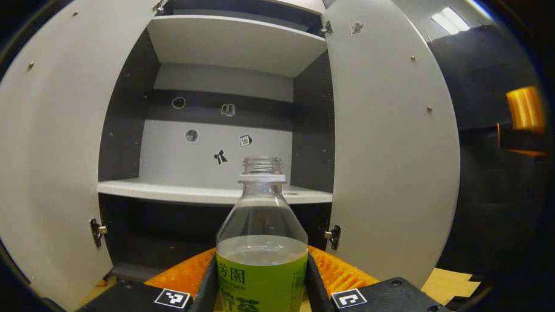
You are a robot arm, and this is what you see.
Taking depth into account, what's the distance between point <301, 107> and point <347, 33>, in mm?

294

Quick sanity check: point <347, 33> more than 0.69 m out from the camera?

No

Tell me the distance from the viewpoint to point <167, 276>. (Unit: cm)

8.2

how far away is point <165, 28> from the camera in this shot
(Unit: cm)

31.7

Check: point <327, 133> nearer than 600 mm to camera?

Yes

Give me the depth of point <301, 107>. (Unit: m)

0.570

